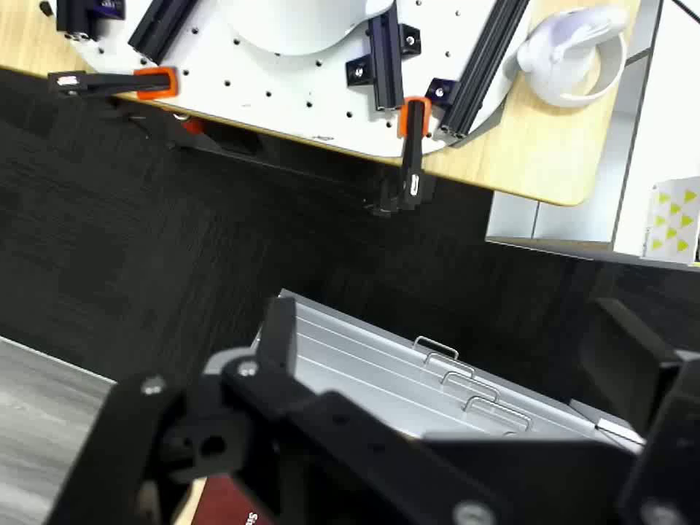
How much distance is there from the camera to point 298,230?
1435mm

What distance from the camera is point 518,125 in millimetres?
555

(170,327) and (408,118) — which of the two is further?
(170,327)

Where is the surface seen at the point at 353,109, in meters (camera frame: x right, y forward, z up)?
(0.003, 0.527, 0.151)

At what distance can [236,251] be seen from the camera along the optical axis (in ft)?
4.699

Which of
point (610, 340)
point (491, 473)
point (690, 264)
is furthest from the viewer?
point (690, 264)

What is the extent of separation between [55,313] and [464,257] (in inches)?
43.62

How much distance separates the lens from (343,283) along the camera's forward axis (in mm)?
1448

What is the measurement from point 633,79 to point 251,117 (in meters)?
0.640

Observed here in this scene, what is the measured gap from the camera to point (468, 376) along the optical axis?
1.104 meters

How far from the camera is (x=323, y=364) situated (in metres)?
0.747

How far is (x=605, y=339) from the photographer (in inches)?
5.89

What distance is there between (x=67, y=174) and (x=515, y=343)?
128.5 cm

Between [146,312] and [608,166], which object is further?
[146,312]

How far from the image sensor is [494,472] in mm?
89

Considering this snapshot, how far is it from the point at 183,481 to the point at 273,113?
45.6cm

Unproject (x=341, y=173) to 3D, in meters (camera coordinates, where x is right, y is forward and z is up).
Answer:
(-0.023, 1.427, 0.238)

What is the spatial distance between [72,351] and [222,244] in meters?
0.496

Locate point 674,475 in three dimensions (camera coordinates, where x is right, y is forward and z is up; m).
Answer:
(0.047, 0.078, -0.031)

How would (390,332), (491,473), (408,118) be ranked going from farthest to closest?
(390,332) > (408,118) > (491,473)

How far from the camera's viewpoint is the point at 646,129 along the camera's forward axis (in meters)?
0.813

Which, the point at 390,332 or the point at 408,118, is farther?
the point at 390,332

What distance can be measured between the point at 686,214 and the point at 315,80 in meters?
0.564
